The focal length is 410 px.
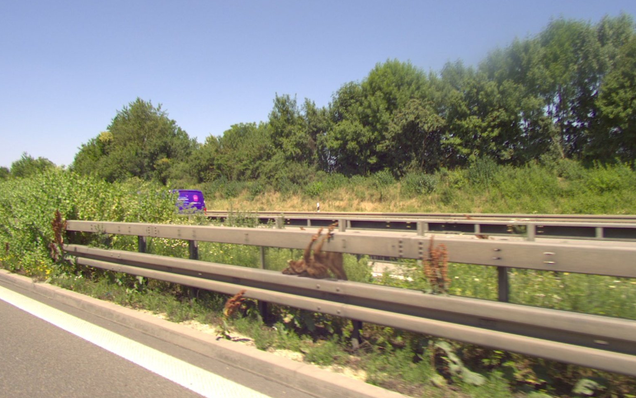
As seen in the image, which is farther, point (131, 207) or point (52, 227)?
point (131, 207)

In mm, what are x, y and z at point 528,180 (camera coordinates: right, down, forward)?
(12356, -1061, 25179)

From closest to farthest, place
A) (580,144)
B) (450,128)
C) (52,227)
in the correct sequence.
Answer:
(52,227)
(580,144)
(450,128)

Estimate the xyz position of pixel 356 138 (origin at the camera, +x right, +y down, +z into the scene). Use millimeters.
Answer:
(3062, -4724, 33400)

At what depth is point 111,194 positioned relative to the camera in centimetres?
829

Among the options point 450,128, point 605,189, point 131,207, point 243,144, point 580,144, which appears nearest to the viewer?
point 131,207

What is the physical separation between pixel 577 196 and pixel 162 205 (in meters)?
22.5

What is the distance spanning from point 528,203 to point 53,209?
23279 mm

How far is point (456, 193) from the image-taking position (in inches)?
1058

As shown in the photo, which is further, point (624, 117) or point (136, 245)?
point (624, 117)

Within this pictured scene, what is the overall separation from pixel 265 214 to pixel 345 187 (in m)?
26.2

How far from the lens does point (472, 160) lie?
30.3 meters

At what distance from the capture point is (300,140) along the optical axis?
3899 cm

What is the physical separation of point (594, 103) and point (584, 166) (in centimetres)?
380

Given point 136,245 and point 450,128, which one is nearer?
point 136,245

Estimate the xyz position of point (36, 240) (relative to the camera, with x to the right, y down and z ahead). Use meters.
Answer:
(-5.44, 0.79, 7.61)

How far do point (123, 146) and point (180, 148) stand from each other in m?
10.0

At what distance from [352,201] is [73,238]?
81.3 feet

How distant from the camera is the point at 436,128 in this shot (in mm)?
28965

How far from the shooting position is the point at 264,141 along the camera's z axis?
4116 centimetres

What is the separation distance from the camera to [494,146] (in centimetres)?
2853

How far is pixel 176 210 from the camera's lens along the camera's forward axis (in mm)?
8528

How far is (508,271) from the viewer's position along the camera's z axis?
402cm
